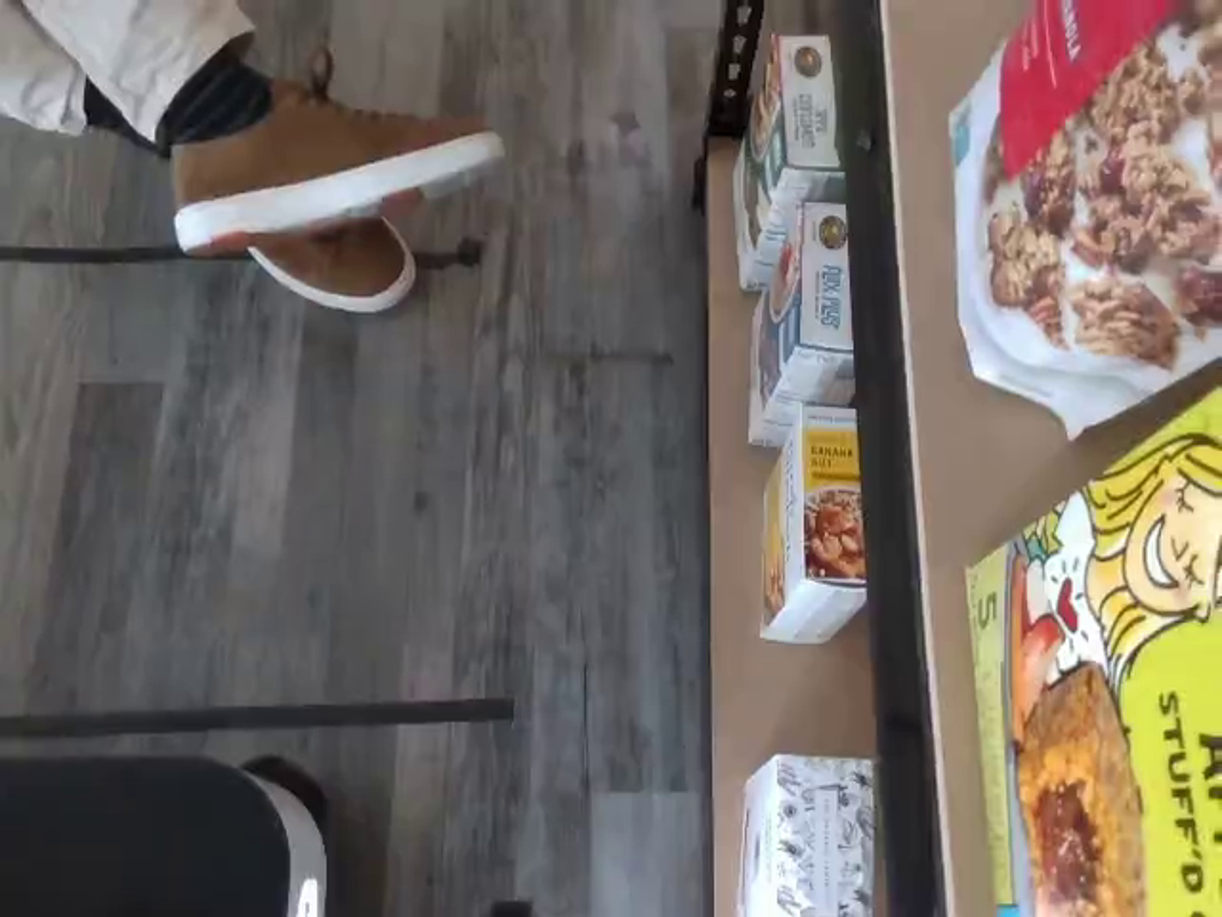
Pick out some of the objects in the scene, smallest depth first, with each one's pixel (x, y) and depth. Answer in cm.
yellow food box: [1096, 631]; 24.8 cm
granola bag: [1089, 146]; 28.8 cm
white patterned box: [808, 847]; 75.5 cm
yellow food box: [814, 547]; 80.8 cm
brown shoe: [314, 161]; 104.6 cm
brown shoe: [361, 266]; 114.3 cm

